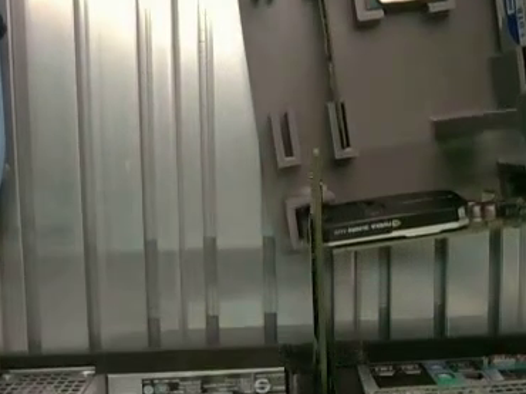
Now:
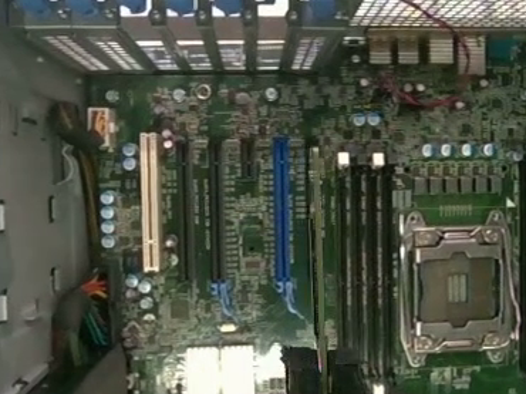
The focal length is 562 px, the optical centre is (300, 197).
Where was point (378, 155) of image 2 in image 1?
out of view
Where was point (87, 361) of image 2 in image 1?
out of view
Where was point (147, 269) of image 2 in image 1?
out of view
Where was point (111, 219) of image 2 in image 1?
out of view
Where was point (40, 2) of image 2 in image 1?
out of view
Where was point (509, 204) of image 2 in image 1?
out of view
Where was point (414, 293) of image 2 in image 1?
out of view
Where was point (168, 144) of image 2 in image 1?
out of view
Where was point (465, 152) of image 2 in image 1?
out of view
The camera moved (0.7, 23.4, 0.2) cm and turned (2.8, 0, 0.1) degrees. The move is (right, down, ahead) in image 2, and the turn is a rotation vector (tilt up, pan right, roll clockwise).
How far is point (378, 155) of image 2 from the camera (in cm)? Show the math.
In image 1: out of view, so can't triangulate
Estimated depth ~ 35.1 cm
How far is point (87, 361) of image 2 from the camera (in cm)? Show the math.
In image 1: out of view, so can't triangulate
Estimated depth ~ 29.6 cm
